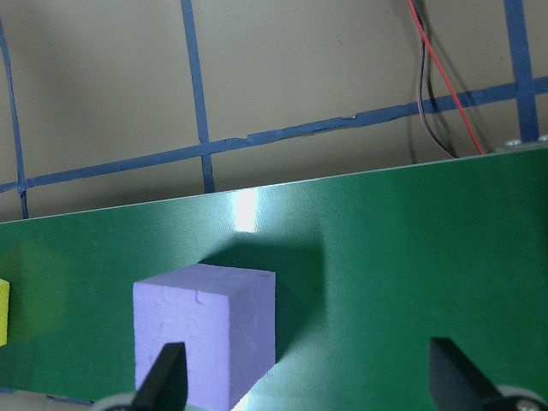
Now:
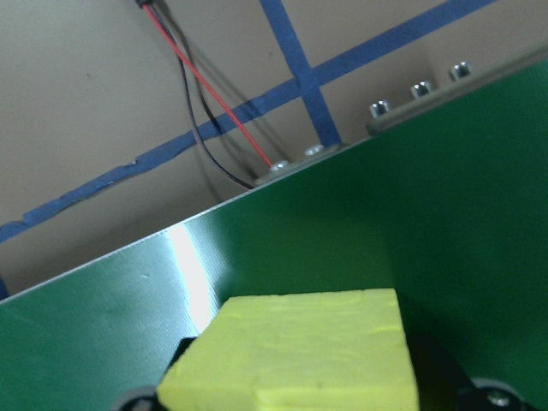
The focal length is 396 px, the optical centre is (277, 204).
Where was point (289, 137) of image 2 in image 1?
[494, 128]
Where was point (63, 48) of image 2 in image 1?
[326, 16]
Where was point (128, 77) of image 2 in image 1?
[372, 50]
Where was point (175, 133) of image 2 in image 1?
[396, 102]
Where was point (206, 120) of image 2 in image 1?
[427, 98]
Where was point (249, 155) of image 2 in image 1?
[454, 134]
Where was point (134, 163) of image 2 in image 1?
[353, 117]
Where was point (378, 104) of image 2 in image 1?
out of view
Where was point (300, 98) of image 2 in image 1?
[514, 99]
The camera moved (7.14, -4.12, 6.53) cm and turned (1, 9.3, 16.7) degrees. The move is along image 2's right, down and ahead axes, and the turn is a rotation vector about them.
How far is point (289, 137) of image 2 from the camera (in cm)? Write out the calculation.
In image 1: (494, 128)
Lens distortion: small
With the camera's turn undone = (494, 128) rotated by (-1, -9.3, -16.7) degrees = (390, 94)
Shift in x = 390 - 289 = 101 px
Pixels from centre = 390 - 277 = 113 px
Depth = (focal length * move right - pixels from centre * move ahead) / shift = (396 * 7.14 - 113 * 6.53) / 101 = (2827.44 - 737.89) / 101 = 2089.55 / 101 = 20.7 cm
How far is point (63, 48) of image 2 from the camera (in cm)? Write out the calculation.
In image 1: (326, 16)
Lens distortion: small
With the camera's turn undone = (326, 16) rotated by (-1, -9.3, -16.7) degrees = (207, 27)
Shift in x = 207 - 63 = 144 px
Pixels from centre = 207 - 277 = -70 px
Depth = (focal length * move right - pixels from centre * move ahead) / shift = (396 * 7.14 - (-70) * 6.53) / 144 = (2827.44 - (-457.1)) / 144 = 3284.54 / 144 = 22.8 cm
